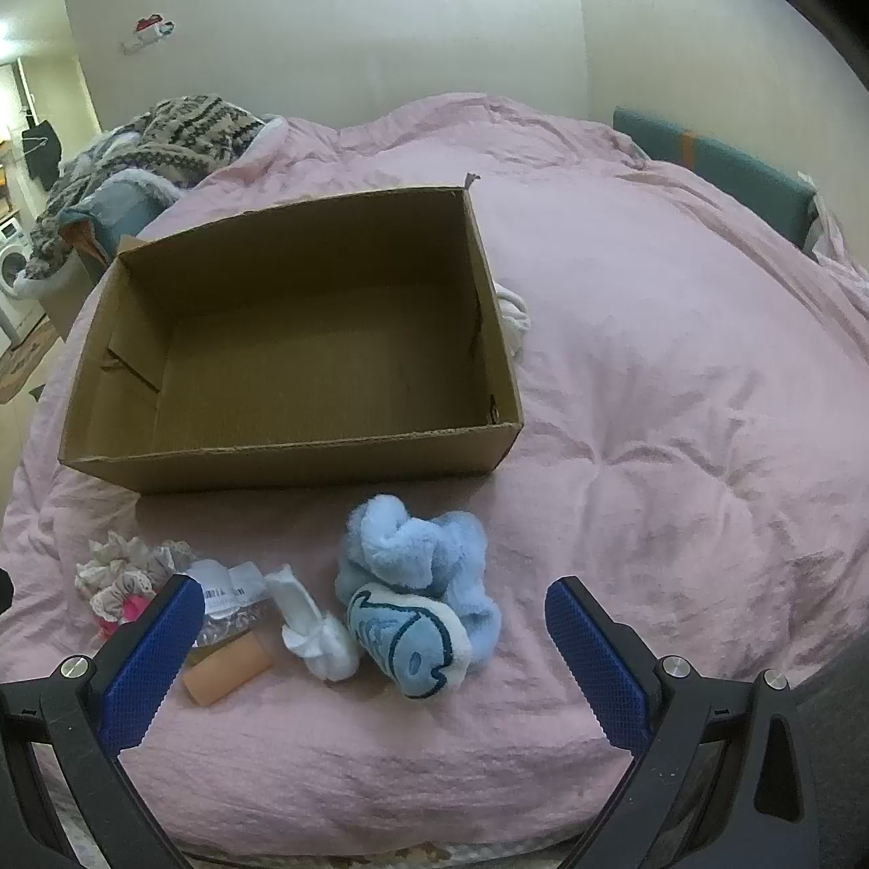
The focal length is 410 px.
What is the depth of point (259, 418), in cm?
31.1
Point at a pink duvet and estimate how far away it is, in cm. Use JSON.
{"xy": [712, 456], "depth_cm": 22.9}
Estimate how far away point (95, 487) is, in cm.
29.9
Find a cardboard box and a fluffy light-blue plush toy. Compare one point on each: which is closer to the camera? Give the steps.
Cardboard box: pixel (318, 342), depth ≈ 32.7 cm
Fluffy light-blue plush toy: pixel (433, 559), depth ≈ 18.0 cm
Compare the depths: 18.0 < 32.7
Closer to the camera: fluffy light-blue plush toy
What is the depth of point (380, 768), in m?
0.15
